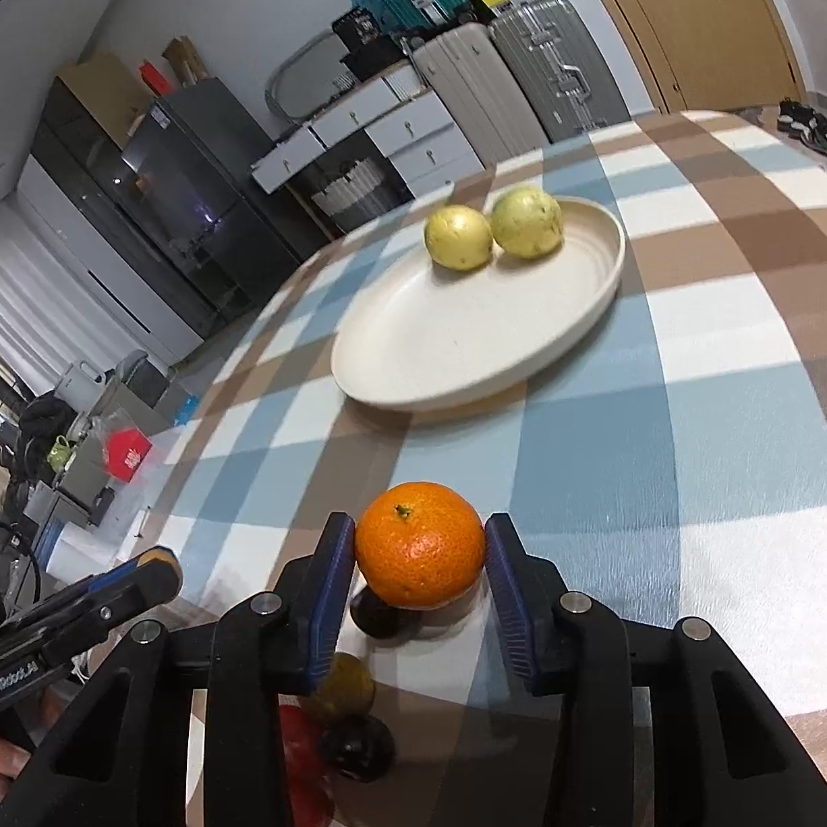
Tell me the distance from the camera to the yellow fruit at <457, 233>. Roughly is fine. 26 centimeters.
For a two-finger grasp, how wide is the orange at <419, 537>? Roughly is fine. 4 centimeters.
which is nearer, the plate or the orange at <419, 537> The orange.
